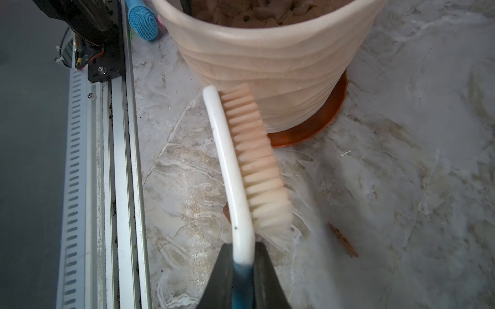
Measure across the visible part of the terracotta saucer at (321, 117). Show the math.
True size ≈ 12.8 cm
Opposite edges: (276, 148), (346, 90)
Size in the image = √((346 - 276)² + (148 - 90)²) = 91 px
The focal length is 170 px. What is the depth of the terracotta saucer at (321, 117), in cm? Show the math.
Distance = focal length · true size / size in the image = 170 · 12.8 / 91 = 23.9 cm
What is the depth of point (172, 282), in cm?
22.7
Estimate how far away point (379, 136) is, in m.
0.246
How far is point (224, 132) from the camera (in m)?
0.089
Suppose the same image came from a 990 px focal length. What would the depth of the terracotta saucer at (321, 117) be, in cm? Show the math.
Distance = focal length · true size / size in the image = 990 · 12.8 / 91 = 139.3 cm
